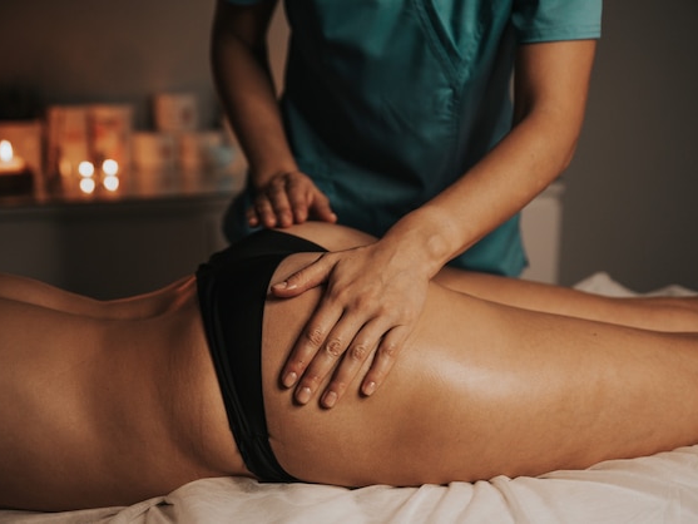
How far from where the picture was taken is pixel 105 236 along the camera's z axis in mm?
2351

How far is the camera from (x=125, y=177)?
2.60m

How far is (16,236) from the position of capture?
91.0 inches

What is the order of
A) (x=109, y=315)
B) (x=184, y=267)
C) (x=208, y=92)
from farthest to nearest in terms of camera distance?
(x=208, y=92) > (x=184, y=267) > (x=109, y=315)

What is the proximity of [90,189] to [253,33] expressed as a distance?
1.01 m

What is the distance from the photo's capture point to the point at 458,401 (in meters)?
0.97

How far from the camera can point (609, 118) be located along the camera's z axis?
9.78 feet

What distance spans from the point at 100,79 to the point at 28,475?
6.59 feet

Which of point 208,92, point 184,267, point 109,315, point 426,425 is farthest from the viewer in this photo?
point 208,92

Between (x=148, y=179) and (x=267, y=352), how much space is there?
67.8 inches

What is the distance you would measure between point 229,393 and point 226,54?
849 millimetres

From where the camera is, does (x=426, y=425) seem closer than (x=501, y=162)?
Yes

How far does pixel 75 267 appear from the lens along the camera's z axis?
7.78 ft

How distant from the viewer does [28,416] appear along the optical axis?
100cm

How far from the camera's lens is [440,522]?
0.93 meters

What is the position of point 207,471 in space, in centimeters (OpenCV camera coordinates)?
(-17, 26, 104)

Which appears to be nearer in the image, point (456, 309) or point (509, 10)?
point (456, 309)

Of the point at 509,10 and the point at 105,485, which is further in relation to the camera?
the point at 509,10

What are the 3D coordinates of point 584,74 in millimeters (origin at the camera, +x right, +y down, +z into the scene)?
(345, -274, 1236)

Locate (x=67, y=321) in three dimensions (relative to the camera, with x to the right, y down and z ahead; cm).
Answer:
(-36, 7, 107)

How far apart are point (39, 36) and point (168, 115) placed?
1.54ft

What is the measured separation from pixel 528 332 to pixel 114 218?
1.59 m

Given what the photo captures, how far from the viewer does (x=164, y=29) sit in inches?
109
